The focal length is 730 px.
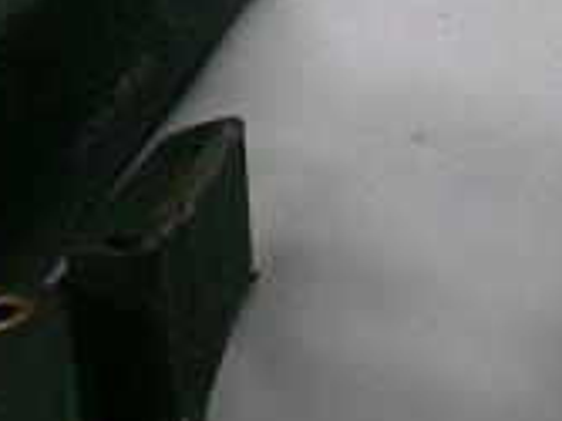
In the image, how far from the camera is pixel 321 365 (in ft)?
0.347

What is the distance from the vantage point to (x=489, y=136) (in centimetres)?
11.6

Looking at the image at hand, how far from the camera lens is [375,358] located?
0.343 feet

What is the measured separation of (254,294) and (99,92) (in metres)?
0.036

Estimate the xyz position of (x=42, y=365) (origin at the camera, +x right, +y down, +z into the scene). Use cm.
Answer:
(-1.8, 1.2, 6.0)

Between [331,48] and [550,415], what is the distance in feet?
0.230

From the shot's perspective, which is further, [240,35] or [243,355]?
[240,35]

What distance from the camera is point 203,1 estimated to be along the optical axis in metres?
0.115

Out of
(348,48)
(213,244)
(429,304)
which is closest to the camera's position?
(213,244)

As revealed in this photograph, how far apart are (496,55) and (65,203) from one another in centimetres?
7.3

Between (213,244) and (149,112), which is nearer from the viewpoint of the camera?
(213,244)

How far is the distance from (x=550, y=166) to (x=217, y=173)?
5.8 centimetres

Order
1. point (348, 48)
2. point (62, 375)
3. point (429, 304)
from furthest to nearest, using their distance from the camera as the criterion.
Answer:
1. point (348, 48)
2. point (429, 304)
3. point (62, 375)

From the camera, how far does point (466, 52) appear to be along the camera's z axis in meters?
0.124

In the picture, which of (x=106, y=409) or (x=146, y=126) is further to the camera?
(x=146, y=126)

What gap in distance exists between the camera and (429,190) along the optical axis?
4.49 inches

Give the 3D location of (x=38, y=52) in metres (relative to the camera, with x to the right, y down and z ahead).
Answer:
(-0.030, -0.020, 0.095)

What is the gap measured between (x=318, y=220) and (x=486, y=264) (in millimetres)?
27

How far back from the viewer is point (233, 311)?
0.291 ft

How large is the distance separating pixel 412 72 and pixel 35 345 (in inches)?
3.24

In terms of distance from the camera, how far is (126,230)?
7.0 centimetres

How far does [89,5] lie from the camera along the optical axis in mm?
99

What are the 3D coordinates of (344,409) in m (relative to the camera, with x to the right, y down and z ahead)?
(0.009, 0.027, 0.102)
